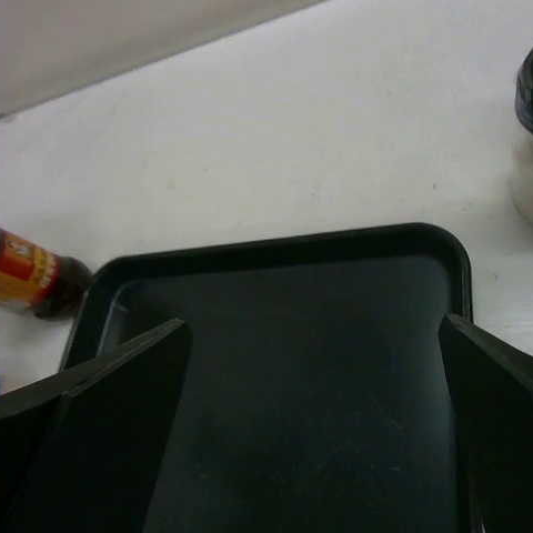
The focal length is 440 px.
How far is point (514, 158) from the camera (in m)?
0.265
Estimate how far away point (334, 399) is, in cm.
29.6
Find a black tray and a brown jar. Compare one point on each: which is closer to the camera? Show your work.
Black tray: pixel (312, 424), depth ≈ 29.5 cm
Brown jar: pixel (17, 272), depth ≈ 36.6 cm
Depths: 29.5 < 36.6
Answer: black tray
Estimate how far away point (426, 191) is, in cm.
33.5
